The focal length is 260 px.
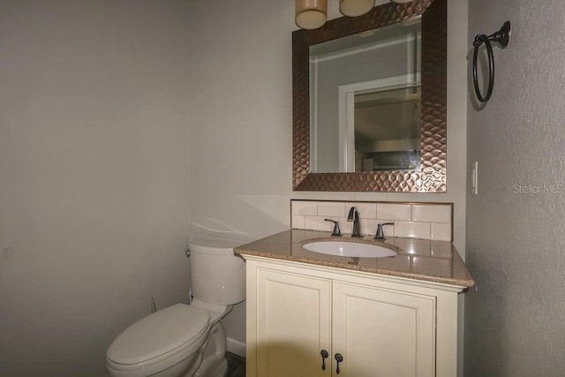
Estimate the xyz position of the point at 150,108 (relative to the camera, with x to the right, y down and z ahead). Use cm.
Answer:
(-84, -51, 164)

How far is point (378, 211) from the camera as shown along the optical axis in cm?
131

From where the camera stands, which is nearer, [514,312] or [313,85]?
[514,312]

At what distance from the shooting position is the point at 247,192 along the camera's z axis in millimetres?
1695

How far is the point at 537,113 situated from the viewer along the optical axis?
53cm

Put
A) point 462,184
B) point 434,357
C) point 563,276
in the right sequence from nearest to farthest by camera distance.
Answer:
point 563,276, point 434,357, point 462,184

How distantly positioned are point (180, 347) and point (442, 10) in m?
1.89

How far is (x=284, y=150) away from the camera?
5.13 feet

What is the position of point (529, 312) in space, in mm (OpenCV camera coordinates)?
(531, 268, 560)

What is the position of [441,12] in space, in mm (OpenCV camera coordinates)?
(714, -787, 1165)

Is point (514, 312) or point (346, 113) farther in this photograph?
point (346, 113)

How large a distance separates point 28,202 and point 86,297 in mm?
555

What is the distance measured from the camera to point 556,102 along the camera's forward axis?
1.53 feet

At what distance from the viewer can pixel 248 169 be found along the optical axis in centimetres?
168

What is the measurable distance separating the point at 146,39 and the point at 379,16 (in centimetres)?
137

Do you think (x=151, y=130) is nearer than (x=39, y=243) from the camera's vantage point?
No

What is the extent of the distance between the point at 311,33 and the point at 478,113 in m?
0.95

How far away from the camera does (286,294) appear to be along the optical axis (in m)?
1.00

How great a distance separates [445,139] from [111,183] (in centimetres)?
173

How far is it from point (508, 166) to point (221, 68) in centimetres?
168

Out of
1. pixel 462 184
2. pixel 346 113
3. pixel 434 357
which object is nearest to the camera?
pixel 434 357

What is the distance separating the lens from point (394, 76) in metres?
1.27

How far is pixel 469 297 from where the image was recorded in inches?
44.3
